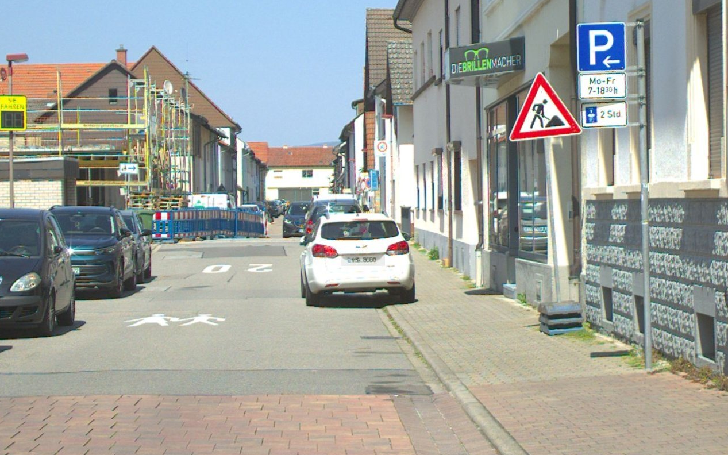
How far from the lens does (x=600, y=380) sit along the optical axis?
55.0ft

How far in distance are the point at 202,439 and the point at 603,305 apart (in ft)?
33.1

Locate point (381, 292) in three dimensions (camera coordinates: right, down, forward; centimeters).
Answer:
(29, 106, 3232)

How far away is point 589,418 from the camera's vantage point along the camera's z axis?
13856mm

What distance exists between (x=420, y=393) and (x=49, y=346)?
768cm

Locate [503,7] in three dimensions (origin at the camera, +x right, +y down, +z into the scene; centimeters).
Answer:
(254, -397, 3585)

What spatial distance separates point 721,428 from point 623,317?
8.65 meters

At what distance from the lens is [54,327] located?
24.8 m

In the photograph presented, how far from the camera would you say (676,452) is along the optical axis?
11.7 metres

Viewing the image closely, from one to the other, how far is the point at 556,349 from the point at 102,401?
5926 mm

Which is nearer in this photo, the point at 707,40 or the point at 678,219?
the point at 707,40

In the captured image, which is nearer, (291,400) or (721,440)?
(721,440)

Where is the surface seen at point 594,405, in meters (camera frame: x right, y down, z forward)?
(1.71, 1.31, 14.60)

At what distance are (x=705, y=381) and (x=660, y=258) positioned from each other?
3.03m

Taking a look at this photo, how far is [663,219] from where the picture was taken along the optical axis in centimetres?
1840

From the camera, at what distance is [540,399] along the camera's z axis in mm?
15583

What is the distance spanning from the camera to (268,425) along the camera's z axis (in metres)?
14.3

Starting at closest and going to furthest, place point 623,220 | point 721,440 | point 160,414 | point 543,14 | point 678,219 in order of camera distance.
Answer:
point 721,440, point 160,414, point 678,219, point 623,220, point 543,14

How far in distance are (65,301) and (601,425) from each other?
12786mm

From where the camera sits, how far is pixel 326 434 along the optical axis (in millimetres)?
13754

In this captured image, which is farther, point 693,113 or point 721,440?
point 693,113

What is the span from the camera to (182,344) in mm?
22873

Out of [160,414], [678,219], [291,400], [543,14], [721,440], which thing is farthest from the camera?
[543,14]
